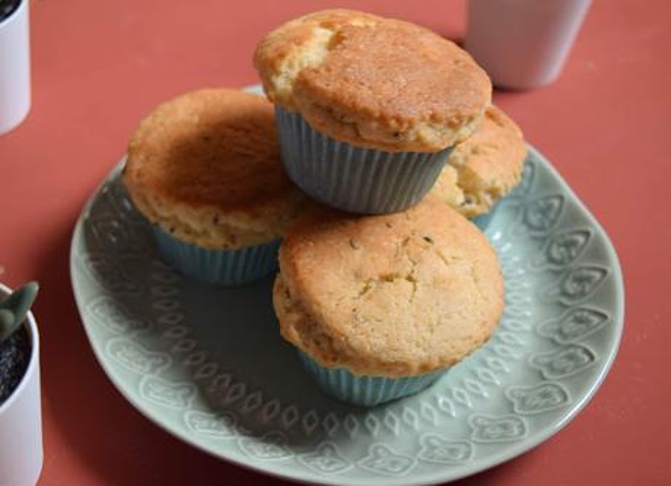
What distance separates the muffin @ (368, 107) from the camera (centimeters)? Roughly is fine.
It's roughly 43 cm from the lens.
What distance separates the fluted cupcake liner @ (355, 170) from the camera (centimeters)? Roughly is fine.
It's roughly 46 cm from the lens.
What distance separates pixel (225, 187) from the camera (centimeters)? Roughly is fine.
It's roughly 48 cm from the lens.
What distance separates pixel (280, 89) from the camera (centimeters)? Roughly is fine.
It's roughly 45 cm from the lens.
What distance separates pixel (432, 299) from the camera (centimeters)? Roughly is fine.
It's roughly 45 cm from the lens.
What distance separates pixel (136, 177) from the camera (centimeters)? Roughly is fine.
It's roughly 48 cm from the lens.
